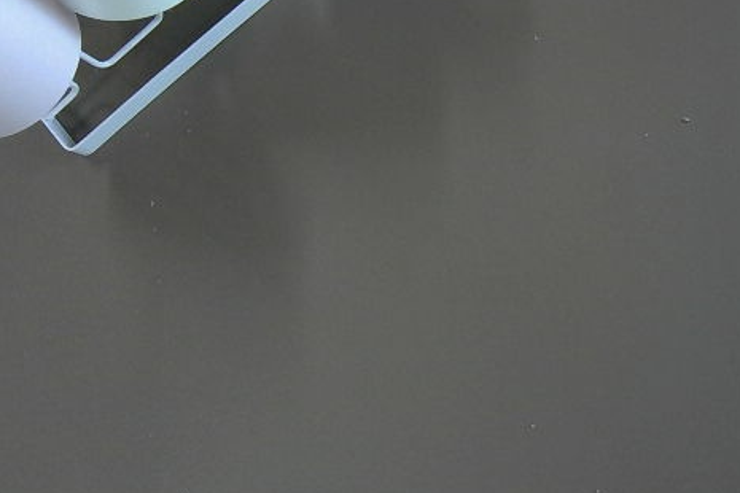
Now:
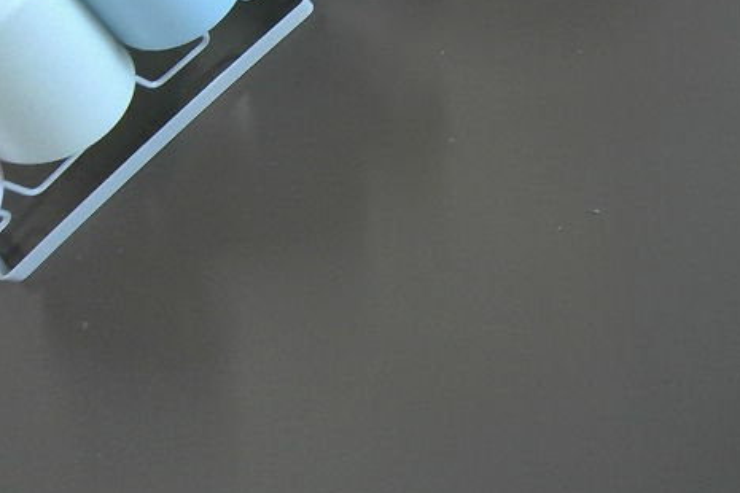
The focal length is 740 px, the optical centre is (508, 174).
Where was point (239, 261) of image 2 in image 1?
[310, 151]
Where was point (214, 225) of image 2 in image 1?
[285, 113]
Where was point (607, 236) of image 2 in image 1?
[695, 145]
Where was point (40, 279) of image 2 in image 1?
[107, 154]
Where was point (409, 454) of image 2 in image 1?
[479, 355]
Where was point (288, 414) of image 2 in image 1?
[356, 308]
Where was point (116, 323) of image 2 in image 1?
[184, 207]
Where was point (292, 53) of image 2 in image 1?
out of view
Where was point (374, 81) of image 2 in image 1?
out of view
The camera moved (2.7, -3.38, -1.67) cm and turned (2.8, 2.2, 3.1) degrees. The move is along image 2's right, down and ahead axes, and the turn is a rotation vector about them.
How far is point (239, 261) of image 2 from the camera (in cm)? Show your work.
Same point in image 1: (310, 151)
Lens distortion: small
With the camera's turn undone = (310, 151) rotated by (-2.8, -2.2, -3.1) degrees = (279, 199)
Parallax in y = 199 - 261 = -62 px
Pixels from centre = 199 - 174 = 25 px
Depth = (focal length * move down - pixels from centre * move ahead) / parallax = (740 * (-3.38) - 25 * (-1.67)) / (-62) = (-2501.2 - (-41.75)) / (-62) = -2459.45 / (-62) = 39.7 cm
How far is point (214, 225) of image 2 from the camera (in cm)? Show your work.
Same point in image 1: (285, 113)
Lens distortion: small
With the camera's turn undone = (285, 113) rotated by (-2.8, -2.2, -3.1) degrees = (252, 162)
Parallax in y = 162 - 225 = -63 px
Pixels from centre = 162 - 174 = -12 px
Depth = (focal length * move down - pixels from centre * move ahead) / parallax = (740 * (-3.38) - (-12) * (-1.67)) / (-63) = (-2501.2 - 20.04) / (-63) = -2521.24 / (-63) = 40.0 cm
